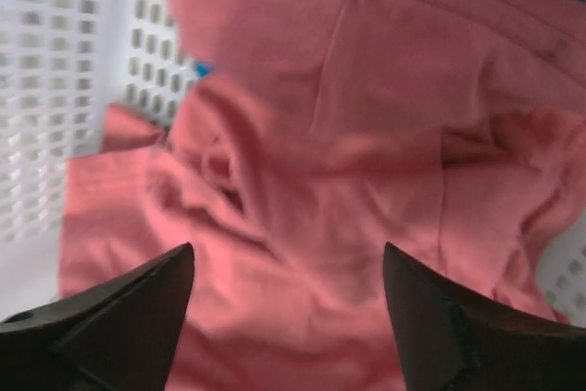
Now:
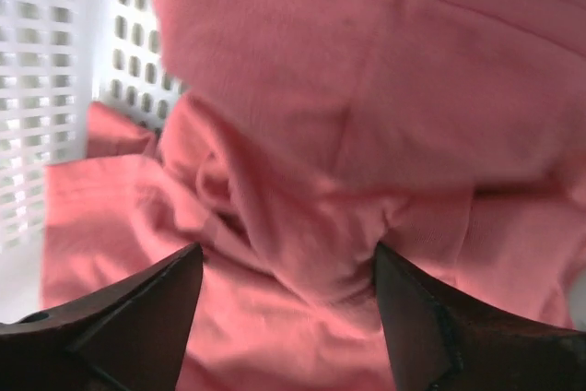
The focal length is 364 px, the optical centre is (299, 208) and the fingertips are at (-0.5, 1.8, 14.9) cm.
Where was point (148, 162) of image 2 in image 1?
[158, 152]
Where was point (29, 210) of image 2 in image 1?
[50, 199]
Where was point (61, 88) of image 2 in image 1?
[83, 91]
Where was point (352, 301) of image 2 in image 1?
[341, 271]
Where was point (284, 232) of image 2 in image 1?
[276, 206]
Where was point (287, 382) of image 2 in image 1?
[282, 348]
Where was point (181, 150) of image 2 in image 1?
[189, 137]
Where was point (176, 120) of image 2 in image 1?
[185, 109]
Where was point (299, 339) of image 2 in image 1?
[293, 307]
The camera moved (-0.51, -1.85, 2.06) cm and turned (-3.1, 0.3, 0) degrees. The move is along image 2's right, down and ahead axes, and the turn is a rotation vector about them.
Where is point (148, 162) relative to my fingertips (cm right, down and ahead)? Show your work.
Same point in image 1: (158, 152)
Lens distortion: small
Without the rotation = (158, 152) rotated by (3.1, -0.3, 0) degrees = (154, 132)
Disparity in y = 132 − 162 = -30 px
Pixels from centre = 132 − 208 = -76 px
Depth = (focal length × move down − pixels from centre × move ahead) ÷ disparity = (364 × (-1.85) − (-76) × 2.06) ÷ (-30) = (-673.4 − (-156.56)) ÷ (-30) = -516.84 ÷ (-30) = 17.2 cm
Right of the camera = (x − centre x) × depth ÷ focal length = (148 − 299) × 17.2 ÷ 364 = -7.1 cm
Down from the camera = (y − centre y) × depth ÷ focal length = (162 − 208) × 17.2 ÷ 364 = -2.2 cm
Offset = (right, down, depth) − fingertips = (-7.1, -2.2, 17.2) − (-0.5, 1.8, 14.9) = (-6.6, -4.0, 2.3) cm
Between the fingers? no
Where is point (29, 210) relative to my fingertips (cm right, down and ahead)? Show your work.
Same point in image 1: (50, 199)
Lens distortion: small
Without the rotation = (50, 199) rotated by (3.1, -0.3, 0) degrees = (46, 179)
Disparity in y = 179 − 210 = -31 px
Pixels from centre = 179 − 208 = -29 px
Depth = (focal length × move down − pixels from centre × move ahead) ÷ disparity = (364 × (-1.85) − (-29) × 2.06) ÷ (-31) = (-673.4 − (-59.74)) ÷ (-31) = -613.66 ÷ (-31) = 19.8 cm
Right of the camera ≈ -14.9 cm
Down from the camera ≈ 0.1 cm
Offset = (right, down, depth) − fingertips = (-14.9, 0.1, 19.8) − (-0.5, 1.8, 14.9) = (-14.4, -1.7, 4.9) cm
Between the fingers? no
